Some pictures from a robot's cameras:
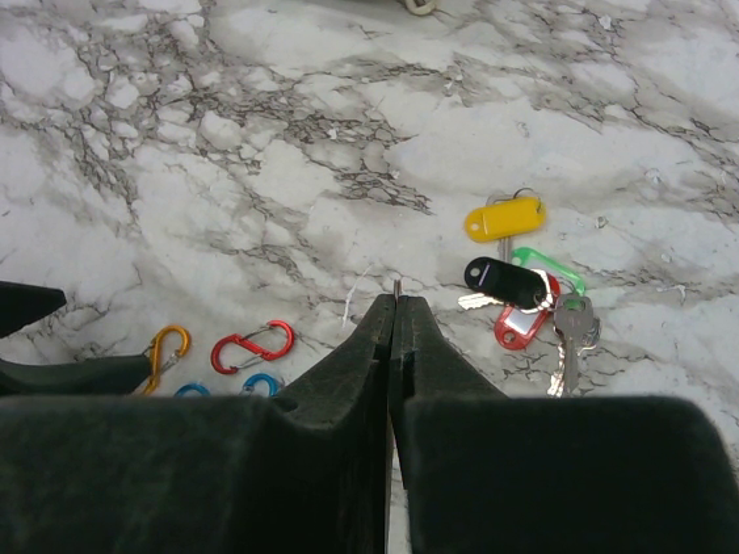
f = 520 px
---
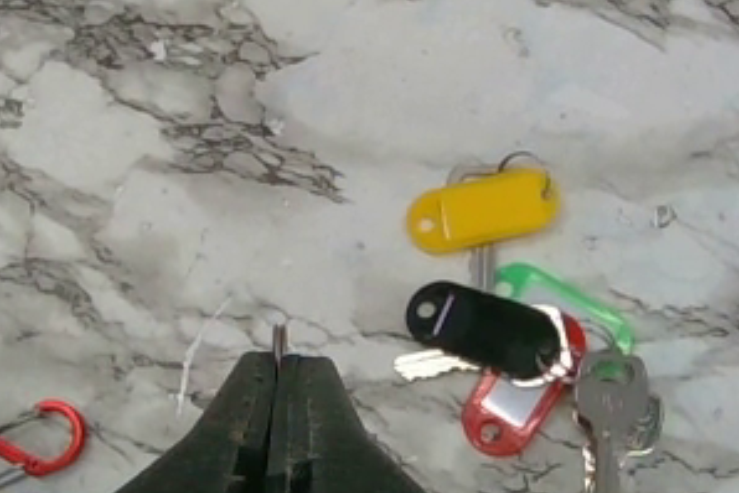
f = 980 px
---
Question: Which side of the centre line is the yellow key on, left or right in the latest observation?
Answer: right

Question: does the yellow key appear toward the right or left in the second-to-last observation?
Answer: right

